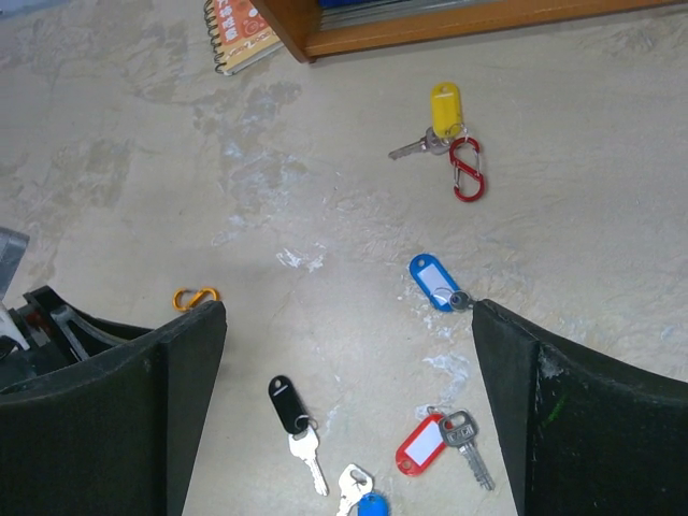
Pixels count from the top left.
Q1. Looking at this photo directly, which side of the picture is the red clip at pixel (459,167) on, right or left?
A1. Right.

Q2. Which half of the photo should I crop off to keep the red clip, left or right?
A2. Left.

